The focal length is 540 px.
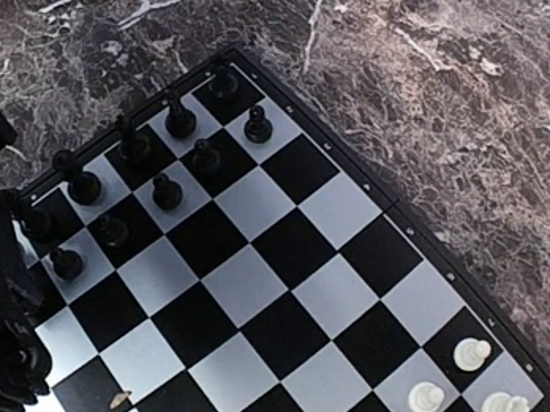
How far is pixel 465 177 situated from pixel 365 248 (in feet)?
0.271

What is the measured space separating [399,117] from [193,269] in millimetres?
154

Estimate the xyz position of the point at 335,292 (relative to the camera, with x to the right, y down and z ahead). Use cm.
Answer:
(3.0, 4.3, 26.5)

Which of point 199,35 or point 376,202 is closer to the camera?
point 376,202

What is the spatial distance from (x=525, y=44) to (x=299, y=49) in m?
0.162

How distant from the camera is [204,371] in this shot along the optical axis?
0.822 feet

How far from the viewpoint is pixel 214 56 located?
1.064 ft

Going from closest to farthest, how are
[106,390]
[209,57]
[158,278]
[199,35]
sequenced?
[106,390]
[158,278]
[209,57]
[199,35]

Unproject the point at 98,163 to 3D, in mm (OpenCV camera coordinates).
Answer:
(-99, -24, 295)

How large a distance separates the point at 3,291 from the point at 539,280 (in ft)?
0.885

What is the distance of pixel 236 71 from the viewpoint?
1.041 feet

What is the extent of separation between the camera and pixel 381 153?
0.313m

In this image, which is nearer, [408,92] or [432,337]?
[432,337]

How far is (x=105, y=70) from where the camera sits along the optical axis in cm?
34.2

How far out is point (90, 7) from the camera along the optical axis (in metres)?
0.366

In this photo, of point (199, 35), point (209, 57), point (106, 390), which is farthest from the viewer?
point (199, 35)

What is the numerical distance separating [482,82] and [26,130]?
30.0cm

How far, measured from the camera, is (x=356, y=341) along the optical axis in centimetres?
25.6

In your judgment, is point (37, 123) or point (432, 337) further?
point (37, 123)

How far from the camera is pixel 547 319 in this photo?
0.274m

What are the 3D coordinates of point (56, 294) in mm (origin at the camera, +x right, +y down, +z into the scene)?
(-113, 47, 265)

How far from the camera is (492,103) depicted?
326 millimetres

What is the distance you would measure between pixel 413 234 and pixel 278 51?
5.88 inches
